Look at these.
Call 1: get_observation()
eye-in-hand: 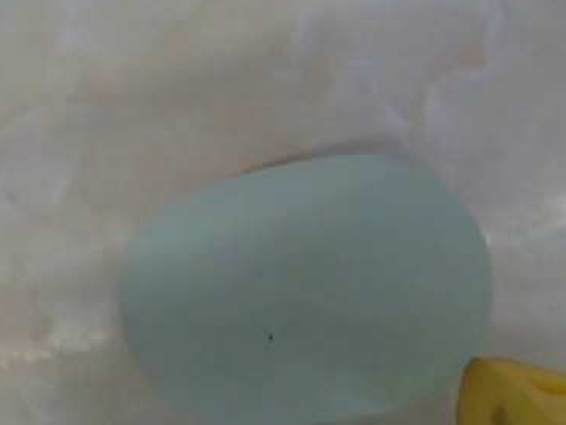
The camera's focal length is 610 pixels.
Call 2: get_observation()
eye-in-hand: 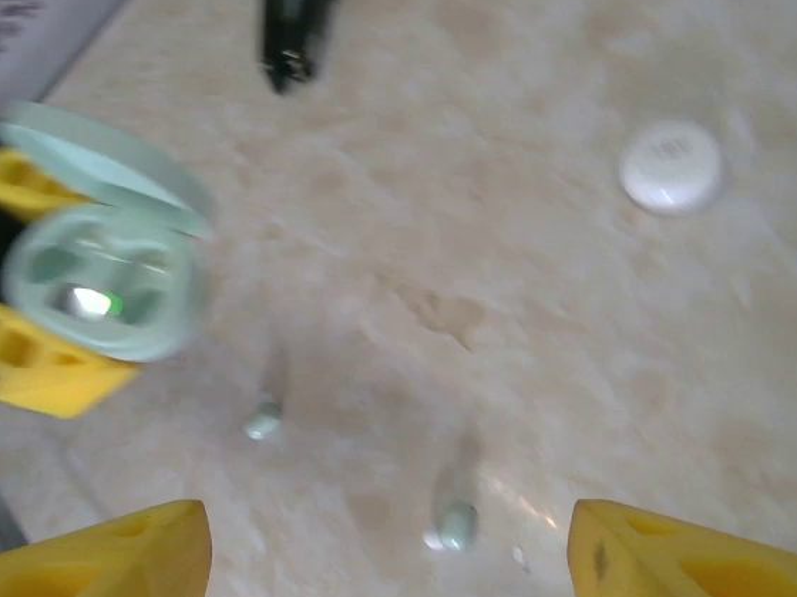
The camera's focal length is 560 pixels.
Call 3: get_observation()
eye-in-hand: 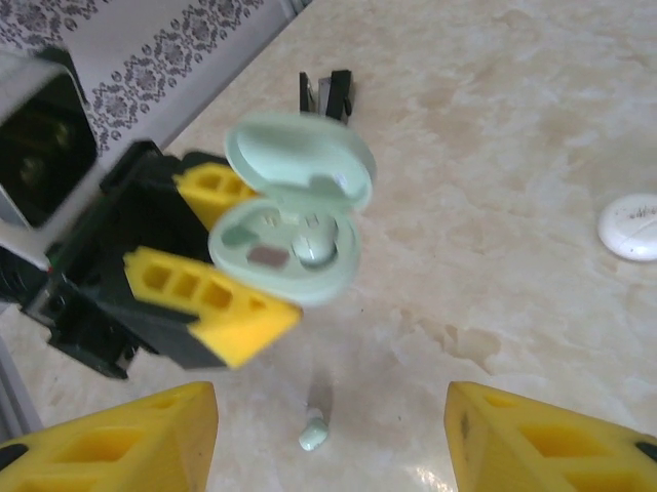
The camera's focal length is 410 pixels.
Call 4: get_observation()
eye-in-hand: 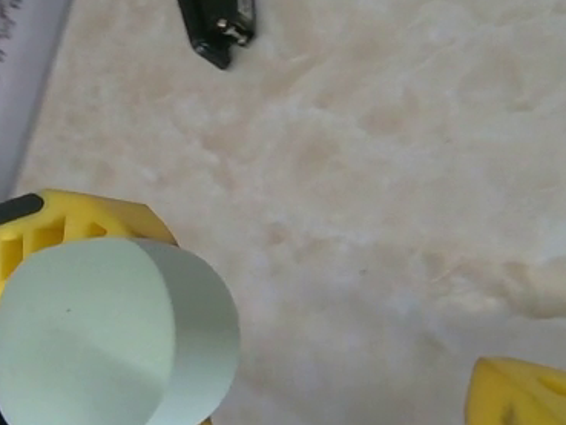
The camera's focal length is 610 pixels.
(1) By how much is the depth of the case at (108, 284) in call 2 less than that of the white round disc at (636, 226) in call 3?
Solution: 10.8cm
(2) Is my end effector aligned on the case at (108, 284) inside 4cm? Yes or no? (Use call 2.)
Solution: no
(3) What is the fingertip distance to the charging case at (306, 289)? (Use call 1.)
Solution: approximately 2.1cm
